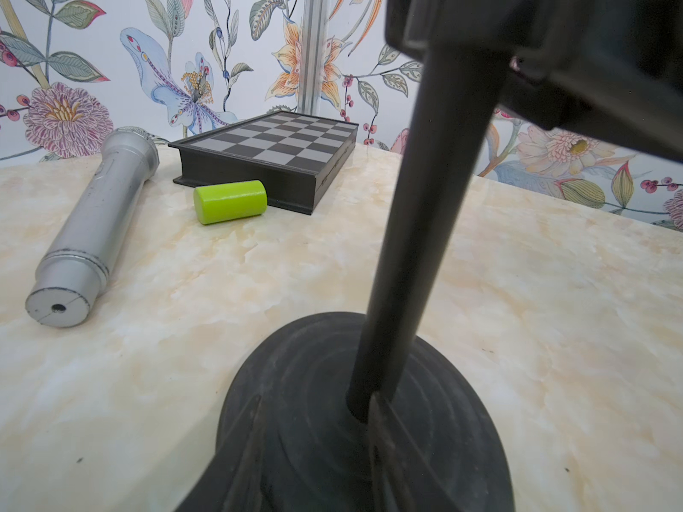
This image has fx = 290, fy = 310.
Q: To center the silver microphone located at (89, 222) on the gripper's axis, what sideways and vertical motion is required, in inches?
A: left by 5.5 in / up by 0.9 in
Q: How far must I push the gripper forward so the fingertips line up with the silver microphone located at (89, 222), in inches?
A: 4.0 in
